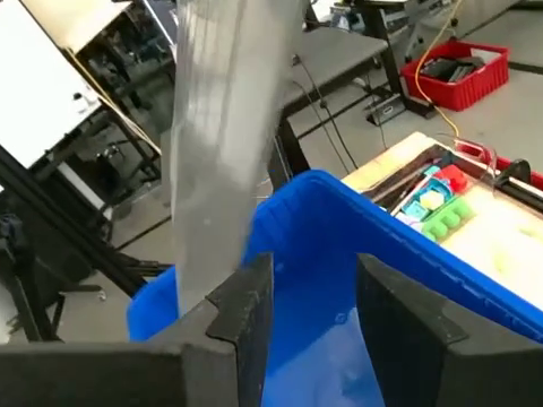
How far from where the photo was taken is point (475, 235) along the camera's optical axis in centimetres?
67.5

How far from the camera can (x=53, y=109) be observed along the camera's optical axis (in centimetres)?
284.8

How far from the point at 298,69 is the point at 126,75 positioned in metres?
2.577

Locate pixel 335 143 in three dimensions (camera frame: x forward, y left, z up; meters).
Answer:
(2.689, -0.474, 0.447)

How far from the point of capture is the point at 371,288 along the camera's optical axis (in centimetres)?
8.7

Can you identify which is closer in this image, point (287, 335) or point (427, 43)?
point (287, 335)

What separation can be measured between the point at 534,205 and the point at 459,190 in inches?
5.42

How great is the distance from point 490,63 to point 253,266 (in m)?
2.597

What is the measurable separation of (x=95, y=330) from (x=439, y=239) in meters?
2.271

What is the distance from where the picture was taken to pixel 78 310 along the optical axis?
2571 millimetres

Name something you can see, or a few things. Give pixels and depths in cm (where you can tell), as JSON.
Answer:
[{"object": "blue bin", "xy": [388, 254]}, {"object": "blocks", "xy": [436, 204], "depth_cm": 71.7}]

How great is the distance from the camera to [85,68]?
3048mm

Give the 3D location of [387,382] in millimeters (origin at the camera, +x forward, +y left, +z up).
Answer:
(81, -26, -40)

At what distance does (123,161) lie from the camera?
3621 mm

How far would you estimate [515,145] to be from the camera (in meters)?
1.833

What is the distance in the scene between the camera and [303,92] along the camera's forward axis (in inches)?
40.53

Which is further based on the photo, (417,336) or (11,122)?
(11,122)

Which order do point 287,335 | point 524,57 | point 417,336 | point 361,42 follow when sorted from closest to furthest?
point 417,336 → point 287,335 → point 361,42 → point 524,57
